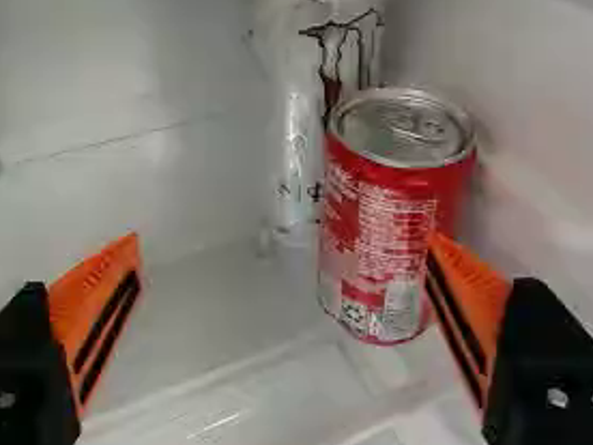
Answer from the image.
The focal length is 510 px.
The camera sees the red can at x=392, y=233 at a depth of 7 in.
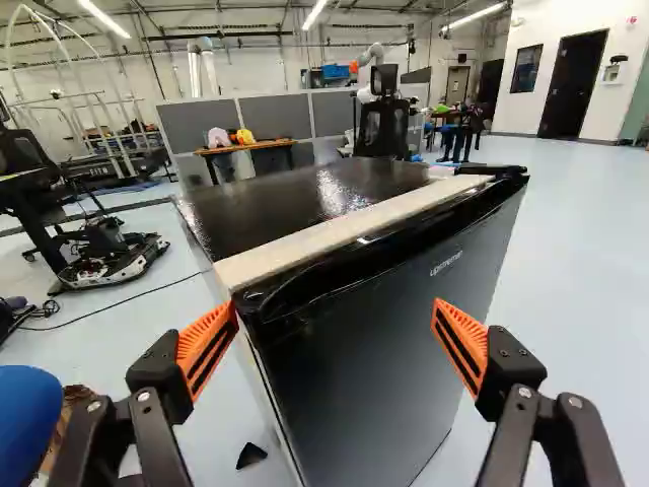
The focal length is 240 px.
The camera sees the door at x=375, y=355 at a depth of 10 in.
